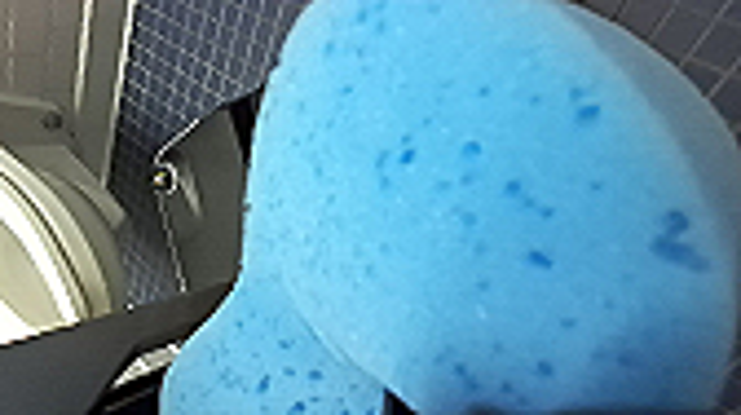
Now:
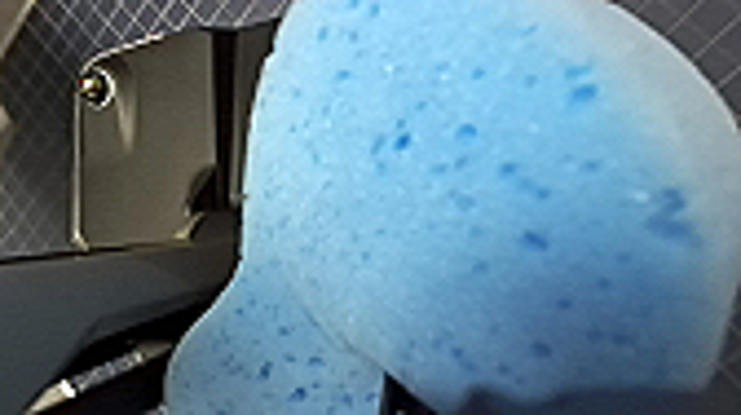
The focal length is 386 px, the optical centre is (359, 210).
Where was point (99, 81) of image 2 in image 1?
[164, 172]
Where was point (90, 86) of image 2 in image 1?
[159, 178]
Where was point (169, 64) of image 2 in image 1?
[208, 142]
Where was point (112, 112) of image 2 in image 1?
[180, 193]
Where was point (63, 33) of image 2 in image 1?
[143, 129]
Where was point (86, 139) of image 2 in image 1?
[171, 217]
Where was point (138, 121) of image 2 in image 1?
[200, 194]
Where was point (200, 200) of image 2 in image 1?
hidden
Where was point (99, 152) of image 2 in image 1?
[182, 225]
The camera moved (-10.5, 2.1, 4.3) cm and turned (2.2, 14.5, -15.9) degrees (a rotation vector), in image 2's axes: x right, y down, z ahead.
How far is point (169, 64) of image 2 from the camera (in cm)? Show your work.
Match in image 1: (208, 142)
Lens distortion: small
Without the rotation = (208, 142) rotated by (-2.2, -14.5, 15.9) degrees = (111, 90)
Disparity in x = 111 - 169 = -58 px
Pixels from centre = 111 - 359 = -248 px
Depth = (focal length * move right - pixels from centre * move ahead) / disparity = (386 * (-10.5) - (-248) * 4.3) / (-58) = (-4053 - (-1066.4)) / (-58) = -2986.6 / (-58) = 51.5 cm
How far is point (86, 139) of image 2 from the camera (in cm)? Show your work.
Match in image 1: (171, 217)
Lens distortion: small
Without the rotation = (171, 217) rotated by (-2.2, -14.5, 15.9) degrees = (36, 158)
Disparity in x = 36 - 86 = -50 px
Pixels from centre = 36 - 359 = -323 px
Depth = (focal length * move right - pixels from centre * move ahead) / disparity = (386 * (-10.5) - (-323) * 4.3) / (-50) = (-4053 - (-1388.9)) / (-50) = -2664.1 / (-50) = 53.3 cm
